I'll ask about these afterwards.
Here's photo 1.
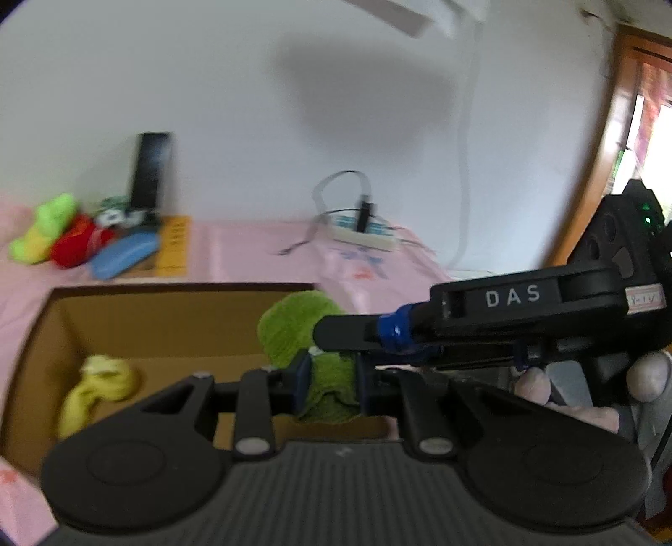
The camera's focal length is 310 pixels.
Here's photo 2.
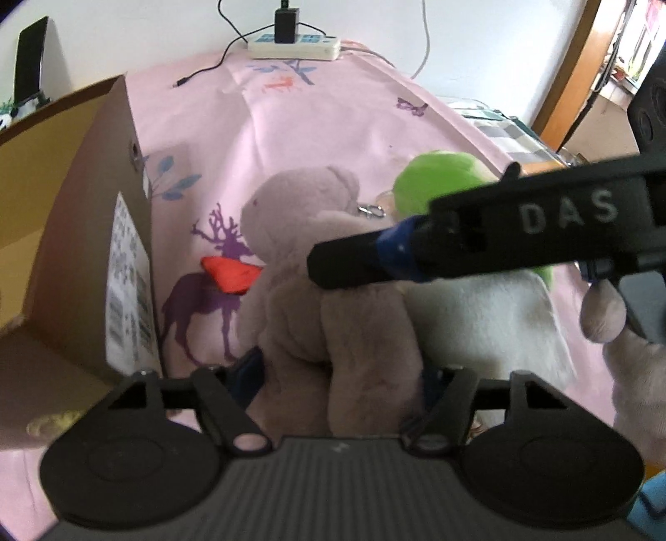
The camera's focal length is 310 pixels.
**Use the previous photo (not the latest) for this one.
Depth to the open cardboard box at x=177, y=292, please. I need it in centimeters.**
30.0

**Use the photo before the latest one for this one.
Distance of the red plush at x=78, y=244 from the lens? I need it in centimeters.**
41.0

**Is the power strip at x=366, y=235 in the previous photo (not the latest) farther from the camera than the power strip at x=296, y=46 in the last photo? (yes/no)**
yes

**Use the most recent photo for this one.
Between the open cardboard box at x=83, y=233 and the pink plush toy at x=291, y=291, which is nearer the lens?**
open cardboard box

